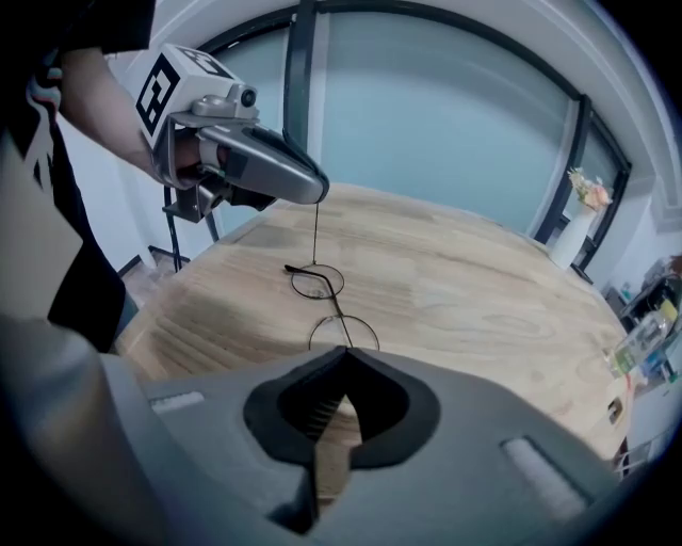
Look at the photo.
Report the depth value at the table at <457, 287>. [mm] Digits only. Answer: 187
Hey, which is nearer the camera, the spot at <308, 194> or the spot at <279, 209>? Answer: spot at <308, 194>
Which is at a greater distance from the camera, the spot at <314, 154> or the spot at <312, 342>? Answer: spot at <314, 154>
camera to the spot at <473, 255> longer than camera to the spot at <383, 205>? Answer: no
